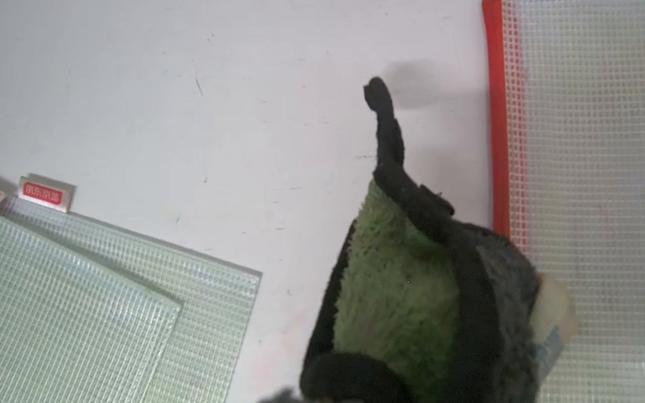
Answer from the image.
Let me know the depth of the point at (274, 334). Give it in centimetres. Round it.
About 18 centimetres
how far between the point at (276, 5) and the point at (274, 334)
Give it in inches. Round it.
About 6 inches
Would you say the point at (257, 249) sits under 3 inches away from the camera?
No
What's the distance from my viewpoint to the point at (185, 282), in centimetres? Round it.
About 20 centimetres
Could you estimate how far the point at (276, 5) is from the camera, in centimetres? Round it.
About 22 centimetres
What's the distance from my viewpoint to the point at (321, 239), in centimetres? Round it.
About 19 centimetres
